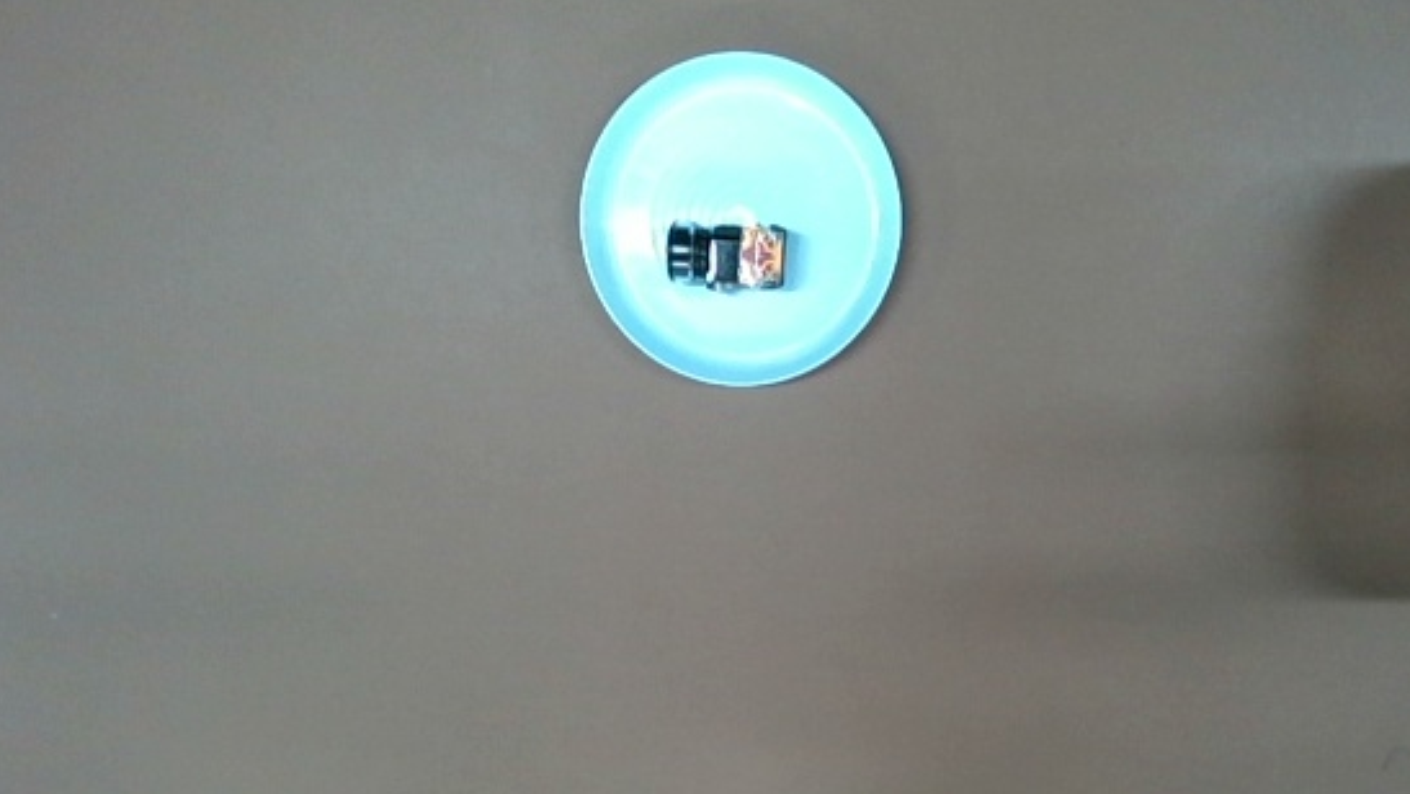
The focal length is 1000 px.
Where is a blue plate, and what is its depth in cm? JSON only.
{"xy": [730, 135], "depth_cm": 57.3}
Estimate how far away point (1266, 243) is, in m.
0.578
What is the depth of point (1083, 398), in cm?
60.1
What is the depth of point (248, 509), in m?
0.639
